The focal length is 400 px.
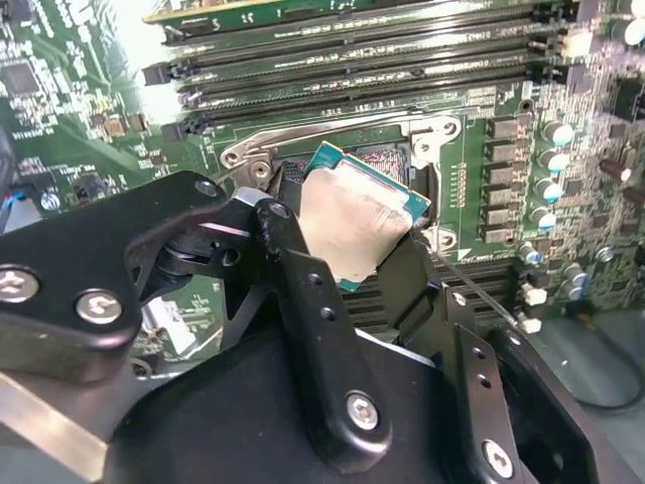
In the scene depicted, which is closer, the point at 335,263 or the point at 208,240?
the point at 208,240

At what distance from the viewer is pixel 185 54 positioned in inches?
5.84

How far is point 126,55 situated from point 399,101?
0.355 feet

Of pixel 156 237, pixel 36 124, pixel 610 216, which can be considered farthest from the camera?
pixel 610 216

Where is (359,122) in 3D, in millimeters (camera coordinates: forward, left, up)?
(166, -16, 49)

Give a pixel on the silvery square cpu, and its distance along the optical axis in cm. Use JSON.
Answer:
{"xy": [355, 224], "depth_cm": 14.3}

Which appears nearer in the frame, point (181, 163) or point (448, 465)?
point (448, 465)

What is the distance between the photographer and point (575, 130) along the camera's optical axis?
171 mm

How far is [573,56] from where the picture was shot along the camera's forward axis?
0.458 ft

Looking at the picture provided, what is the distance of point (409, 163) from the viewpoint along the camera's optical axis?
6.77 inches

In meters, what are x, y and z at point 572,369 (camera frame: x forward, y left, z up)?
(0.199, -0.127, -0.065)

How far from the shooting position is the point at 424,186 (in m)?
0.180

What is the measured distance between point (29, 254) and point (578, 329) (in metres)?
0.249

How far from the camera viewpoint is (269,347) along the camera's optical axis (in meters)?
0.073

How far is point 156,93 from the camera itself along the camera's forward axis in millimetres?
159

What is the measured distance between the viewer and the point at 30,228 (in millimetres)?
66

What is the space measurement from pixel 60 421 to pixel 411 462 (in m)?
0.053

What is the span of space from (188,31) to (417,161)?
0.334 ft
